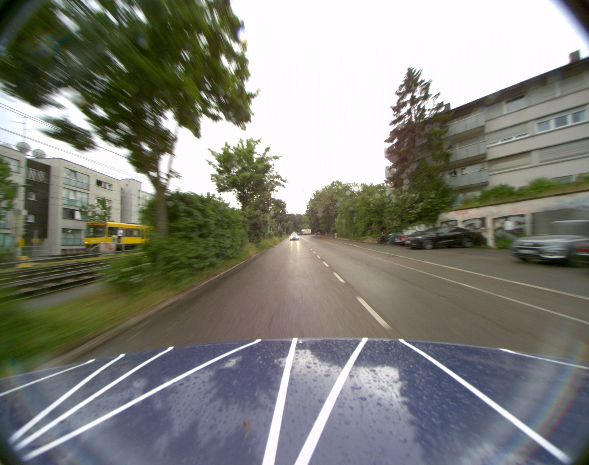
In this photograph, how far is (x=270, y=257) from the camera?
581 inches

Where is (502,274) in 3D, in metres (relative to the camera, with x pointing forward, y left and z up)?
(7.54, -7.55, -1.43)

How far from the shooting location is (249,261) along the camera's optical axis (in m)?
12.5

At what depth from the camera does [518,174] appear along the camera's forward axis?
1952 cm

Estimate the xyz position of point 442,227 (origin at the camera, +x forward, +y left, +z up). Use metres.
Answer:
(19.30, -13.73, 0.69)

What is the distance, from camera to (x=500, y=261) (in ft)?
32.0

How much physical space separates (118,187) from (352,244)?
39891mm

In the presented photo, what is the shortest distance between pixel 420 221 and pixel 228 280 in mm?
19716

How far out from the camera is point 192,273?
6674mm

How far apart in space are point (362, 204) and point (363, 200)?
655 millimetres

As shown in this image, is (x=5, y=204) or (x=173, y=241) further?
(x=5, y=204)

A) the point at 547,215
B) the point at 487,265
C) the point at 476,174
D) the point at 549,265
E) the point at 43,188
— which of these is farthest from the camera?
the point at 43,188

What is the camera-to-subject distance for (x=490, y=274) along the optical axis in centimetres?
759

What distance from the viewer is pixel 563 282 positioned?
20.4ft

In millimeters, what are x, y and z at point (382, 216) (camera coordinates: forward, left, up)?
(23278, -9774, 2103)

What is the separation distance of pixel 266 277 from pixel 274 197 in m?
16.6

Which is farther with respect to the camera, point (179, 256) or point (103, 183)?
point (103, 183)

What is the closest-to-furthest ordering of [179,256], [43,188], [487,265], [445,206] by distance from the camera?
[179,256]
[487,265]
[445,206]
[43,188]

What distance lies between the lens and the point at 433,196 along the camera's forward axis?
748 inches

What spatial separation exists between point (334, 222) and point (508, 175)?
104ft

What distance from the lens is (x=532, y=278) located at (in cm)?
685

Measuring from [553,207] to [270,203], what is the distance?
21137mm
